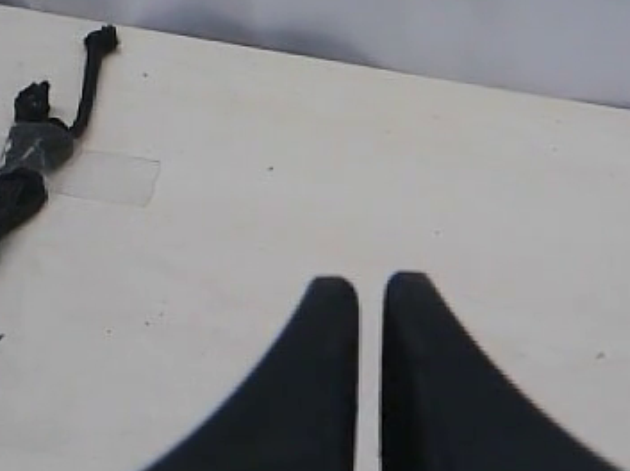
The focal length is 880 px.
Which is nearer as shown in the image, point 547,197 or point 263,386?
point 263,386

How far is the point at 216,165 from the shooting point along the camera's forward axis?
0.46 metres

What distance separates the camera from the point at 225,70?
506 millimetres

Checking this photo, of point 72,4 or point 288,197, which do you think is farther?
point 72,4

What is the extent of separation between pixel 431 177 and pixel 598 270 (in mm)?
95

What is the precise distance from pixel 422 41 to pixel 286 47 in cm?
8.6

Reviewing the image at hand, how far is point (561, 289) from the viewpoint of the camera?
0.42 metres

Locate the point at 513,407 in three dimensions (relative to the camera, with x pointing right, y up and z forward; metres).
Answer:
(0.018, -0.016, 0.083)

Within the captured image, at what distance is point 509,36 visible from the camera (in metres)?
0.48

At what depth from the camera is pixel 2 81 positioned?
1.618 ft

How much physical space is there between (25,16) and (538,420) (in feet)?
1.67

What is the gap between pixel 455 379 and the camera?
8.8cm

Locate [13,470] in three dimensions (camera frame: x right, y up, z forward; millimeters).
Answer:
(-115, -89, 357)

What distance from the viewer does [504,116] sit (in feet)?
1.61

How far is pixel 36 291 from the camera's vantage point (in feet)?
1.34

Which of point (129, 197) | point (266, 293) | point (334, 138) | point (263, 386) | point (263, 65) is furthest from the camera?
point (263, 65)

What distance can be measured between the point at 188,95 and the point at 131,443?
8.04 inches

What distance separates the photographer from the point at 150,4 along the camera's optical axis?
0.52 metres

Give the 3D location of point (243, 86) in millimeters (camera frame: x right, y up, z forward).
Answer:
(-41, 85, 498)

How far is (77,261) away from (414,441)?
357mm

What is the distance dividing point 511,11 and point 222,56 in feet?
0.56

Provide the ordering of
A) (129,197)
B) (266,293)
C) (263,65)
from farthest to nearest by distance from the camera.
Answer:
(263,65), (129,197), (266,293)

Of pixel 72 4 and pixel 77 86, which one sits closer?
pixel 77 86
